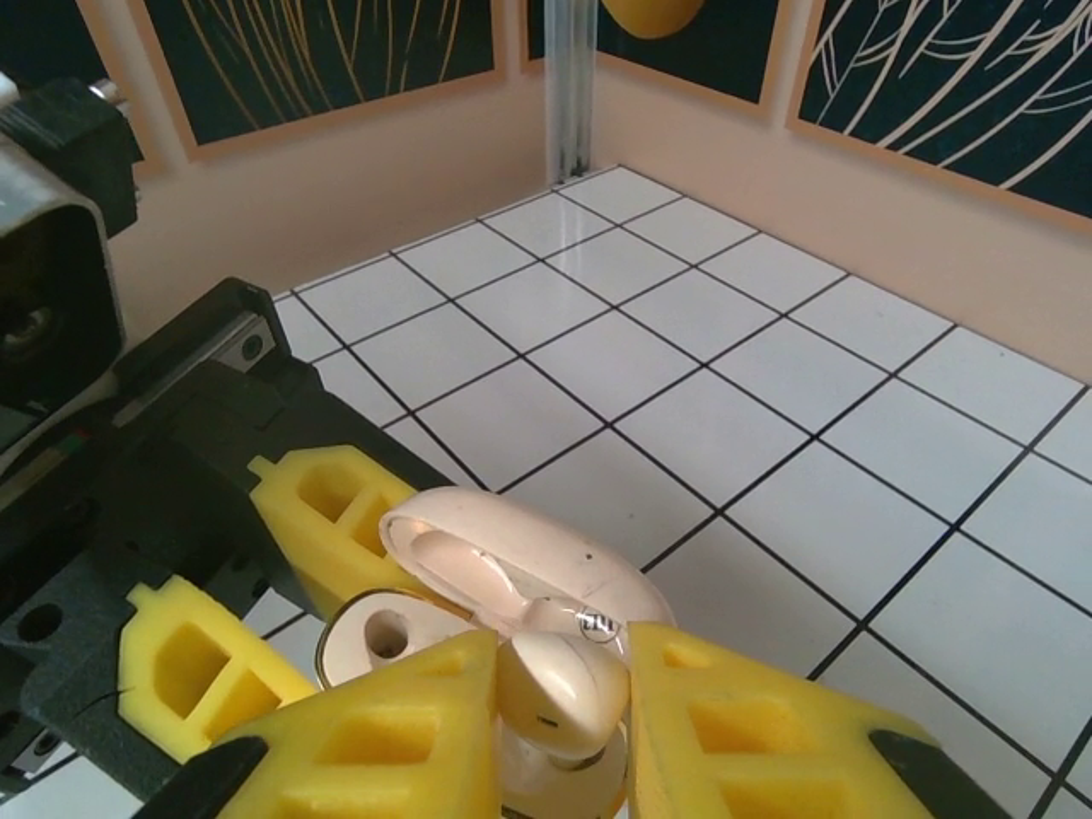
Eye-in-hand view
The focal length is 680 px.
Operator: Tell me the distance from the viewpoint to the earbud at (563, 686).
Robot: About 8.3 cm.
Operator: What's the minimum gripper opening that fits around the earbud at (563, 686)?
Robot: About 1.7 cm.
